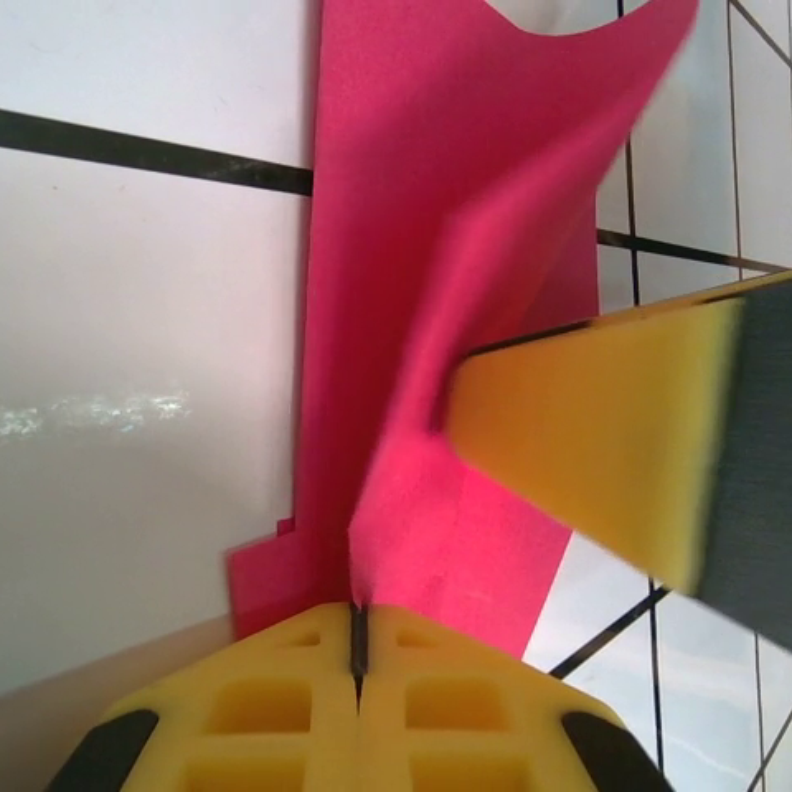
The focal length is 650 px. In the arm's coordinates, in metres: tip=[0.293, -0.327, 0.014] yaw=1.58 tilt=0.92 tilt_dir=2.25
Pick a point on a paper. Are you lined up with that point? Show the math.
Paper: pixel (472, 132)
Going straight down, the gripper lands at: (328, 627)
Error right in the image ≈ 0.029 m
Error up in the image ≈ 0.083 m
Image right, in the arm's axes = (cos(yaw), sin(yaw)) = (cos(1.58), sin(1.58)) = (-0.009, 1.000)
Image up, in the arm's axes = (-sin(yaw), cos(yaw)) = (-1.000, -0.009)
Move = error right × image right + error up × image up = 0.029 × (-0.009, 1.000) + 0.083 × (-1.000, -0.009) = (-0.083, 0.028) m
Goal = tip + move = (0.293, -0.327) + (-0.083, 0.028) = (0.210, -0.299) m
Distance to move = √((-0.083)² + 0.028²) = 0.088 m
Lined up (within 0.02 m)? 0.088 ≥ 0.02, so no
